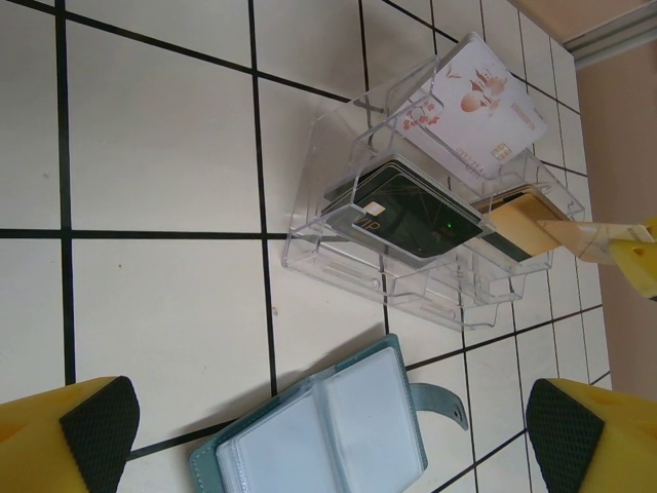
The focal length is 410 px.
camera depth of the surface at 372,372: 0.269 meters.
the surface at 52,93 depth estimate: 0.175 meters.
lens-to-surface at 41,90 distance: 0.172 meters.
camera depth of the surface at 149,423: 0.186 meters.
the surface at 384,473 depth from viewpoint: 0.271 meters.
the surface at 261,51 distance from viewpoint: 0.249 meters.
3D dist the surface at 261,51 to the surface at 149,423: 0.216 meters.
